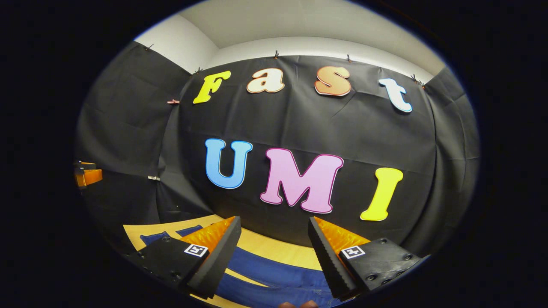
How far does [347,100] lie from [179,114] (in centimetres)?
129.0

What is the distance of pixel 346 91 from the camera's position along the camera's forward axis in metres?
0.548

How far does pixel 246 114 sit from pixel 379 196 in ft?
2.808

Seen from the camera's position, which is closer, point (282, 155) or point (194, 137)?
point (282, 155)

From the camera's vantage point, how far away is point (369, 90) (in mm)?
498

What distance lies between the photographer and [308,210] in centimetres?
59.5

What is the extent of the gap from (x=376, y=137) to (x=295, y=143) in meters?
0.394

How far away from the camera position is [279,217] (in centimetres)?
66.8

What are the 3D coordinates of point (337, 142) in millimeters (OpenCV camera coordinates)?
(281, -75, 566)

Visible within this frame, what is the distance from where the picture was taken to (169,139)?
2.954ft

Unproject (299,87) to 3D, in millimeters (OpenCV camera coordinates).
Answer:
(133, -429, 640)

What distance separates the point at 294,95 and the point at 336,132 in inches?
11.98

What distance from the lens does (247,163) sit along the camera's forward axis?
73.8 centimetres

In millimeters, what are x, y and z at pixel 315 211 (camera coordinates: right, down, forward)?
(191, 287, 583)

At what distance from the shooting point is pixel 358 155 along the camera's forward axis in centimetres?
52.6

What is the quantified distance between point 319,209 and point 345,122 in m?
0.474

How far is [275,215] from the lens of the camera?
675 mm

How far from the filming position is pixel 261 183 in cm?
70.2

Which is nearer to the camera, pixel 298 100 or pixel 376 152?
pixel 376 152

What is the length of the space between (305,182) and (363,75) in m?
0.745

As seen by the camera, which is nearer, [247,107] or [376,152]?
[376,152]
